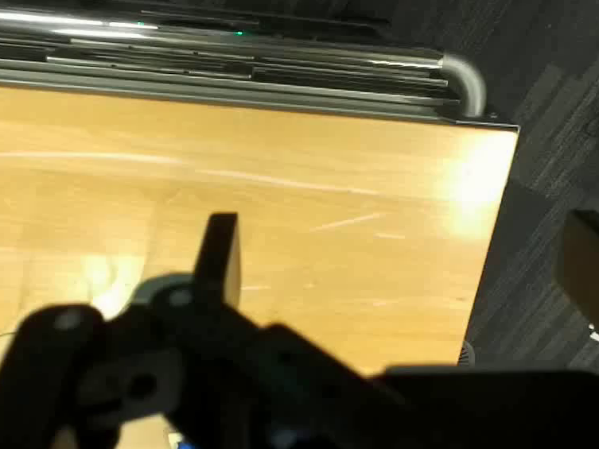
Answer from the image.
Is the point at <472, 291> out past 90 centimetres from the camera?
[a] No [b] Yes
a
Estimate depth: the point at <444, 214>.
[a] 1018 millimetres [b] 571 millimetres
b
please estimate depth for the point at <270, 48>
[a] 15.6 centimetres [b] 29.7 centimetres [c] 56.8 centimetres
c
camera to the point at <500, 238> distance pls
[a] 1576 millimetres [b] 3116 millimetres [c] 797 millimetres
a
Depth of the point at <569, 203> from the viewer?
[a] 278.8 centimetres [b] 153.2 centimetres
b
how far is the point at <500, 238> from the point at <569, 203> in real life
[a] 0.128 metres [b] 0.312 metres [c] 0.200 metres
c
